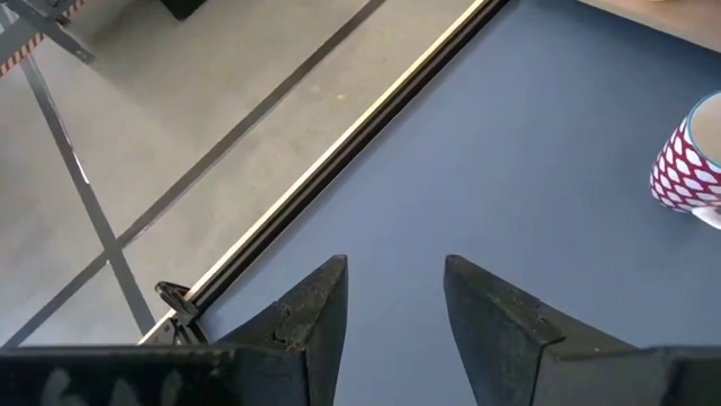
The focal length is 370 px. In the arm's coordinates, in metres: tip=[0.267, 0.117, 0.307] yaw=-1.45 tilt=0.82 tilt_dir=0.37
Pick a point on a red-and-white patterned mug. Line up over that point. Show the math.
Red-and-white patterned mug: at (687, 165)
Where the gripper would land: (450, 345)
Gap right in the picture ≈ 0.213 m
Gap up in the picture ≈ 0.128 m
Picture right, in the arm's axes = (cos(yaw), sin(yaw)) = (cos(-1.45), sin(-1.45)) = (0.121, -0.993)
Picture up, in the arm's axes = (-sin(yaw), cos(yaw)) = (0.993, 0.121)
Move = gap right × picture right + gap up × picture up = 0.213 × (0.121, -0.993) + 0.128 × (0.993, 0.121) = (0.153, -0.196) m
New position = tip + move = (0.267, 0.117) + (0.153, -0.196) = (0.420, -0.079) m
Distance to move = √(0.153² + (-0.196)²) = 0.249 m
Already lined up (within 0.02 m)? 0.249 ≥ 0.02, so no
